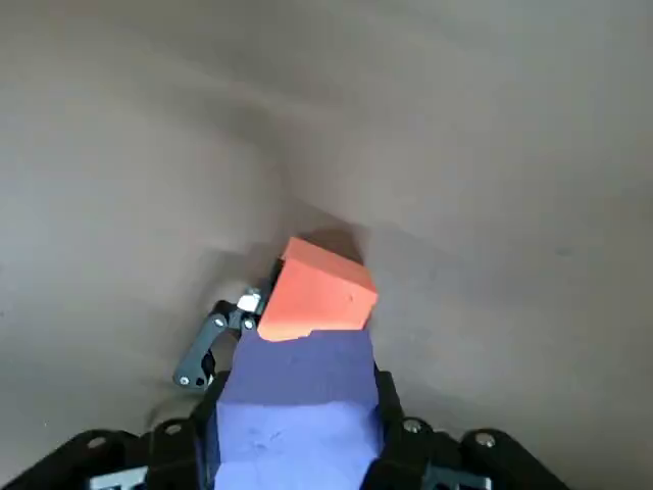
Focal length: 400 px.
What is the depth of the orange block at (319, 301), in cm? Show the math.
Actual span ≈ 4.8 cm
Edge pixels: (276, 286), (367, 318)
Span in the image = √((367 - 276)² + (318 - 286)²) = 96 px
Depth = focal length · actual span / span in the image = 400 · 4.8 / 96 = 20.0 cm
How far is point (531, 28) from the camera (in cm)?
27.2
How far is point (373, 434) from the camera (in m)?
0.128
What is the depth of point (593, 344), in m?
0.325
